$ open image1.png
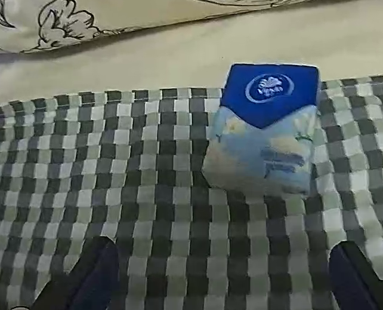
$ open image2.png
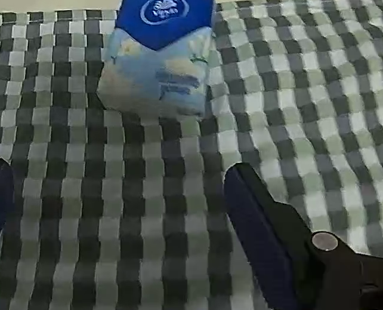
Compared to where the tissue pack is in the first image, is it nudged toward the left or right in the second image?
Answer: Left.
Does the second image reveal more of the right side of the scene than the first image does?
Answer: Yes.
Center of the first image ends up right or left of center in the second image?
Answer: Left.
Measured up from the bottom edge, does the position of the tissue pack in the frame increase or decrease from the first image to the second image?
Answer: Increase.
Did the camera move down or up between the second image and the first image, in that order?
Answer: Up.
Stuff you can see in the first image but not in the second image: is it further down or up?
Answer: Up.
